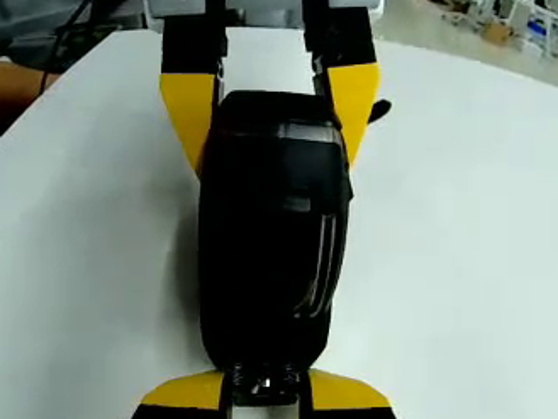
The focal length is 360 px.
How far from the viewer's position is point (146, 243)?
0.18 metres

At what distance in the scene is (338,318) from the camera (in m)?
0.16

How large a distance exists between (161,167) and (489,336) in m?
0.21

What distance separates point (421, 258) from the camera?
7.23 inches

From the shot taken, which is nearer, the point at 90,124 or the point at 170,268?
the point at 170,268

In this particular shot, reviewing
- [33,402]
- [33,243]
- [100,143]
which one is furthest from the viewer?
[100,143]

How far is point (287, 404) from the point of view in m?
0.12

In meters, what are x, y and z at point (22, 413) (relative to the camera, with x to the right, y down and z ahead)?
(-0.105, 0.087, 0.103)

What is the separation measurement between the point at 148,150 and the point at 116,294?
0.11 metres

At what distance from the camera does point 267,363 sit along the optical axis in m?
0.12

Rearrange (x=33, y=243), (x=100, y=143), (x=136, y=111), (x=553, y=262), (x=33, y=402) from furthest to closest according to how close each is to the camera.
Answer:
(x=136, y=111) → (x=100, y=143) → (x=553, y=262) → (x=33, y=243) → (x=33, y=402)

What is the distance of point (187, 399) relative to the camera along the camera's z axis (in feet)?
0.27

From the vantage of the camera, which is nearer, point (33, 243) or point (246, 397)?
point (246, 397)

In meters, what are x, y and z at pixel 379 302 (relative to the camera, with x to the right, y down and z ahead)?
(0.048, 0.045, 0.163)

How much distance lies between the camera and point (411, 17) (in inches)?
129.27

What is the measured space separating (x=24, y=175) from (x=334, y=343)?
8.75 inches

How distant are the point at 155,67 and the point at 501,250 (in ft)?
1.13

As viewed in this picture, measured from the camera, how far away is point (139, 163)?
0.22 metres

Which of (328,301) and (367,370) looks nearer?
(328,301)

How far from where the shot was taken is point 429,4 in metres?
3.94

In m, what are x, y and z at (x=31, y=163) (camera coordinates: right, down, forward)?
(-0.177, -0.031, 0.212)

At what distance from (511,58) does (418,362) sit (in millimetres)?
4014

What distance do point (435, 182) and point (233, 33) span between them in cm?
33.4
